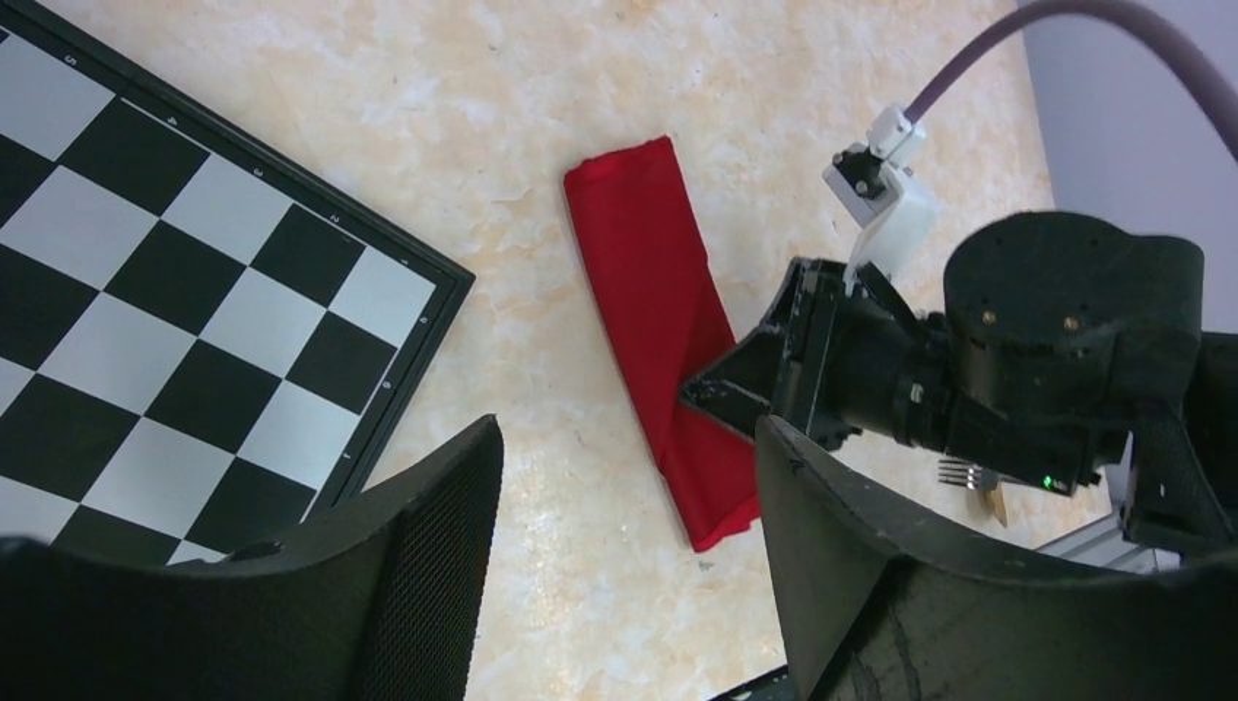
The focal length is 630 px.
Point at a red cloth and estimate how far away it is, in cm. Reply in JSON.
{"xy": [638, 237], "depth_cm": 39.0}
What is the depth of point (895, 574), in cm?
7.1
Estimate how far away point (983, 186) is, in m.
0.625
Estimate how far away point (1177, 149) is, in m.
0.648
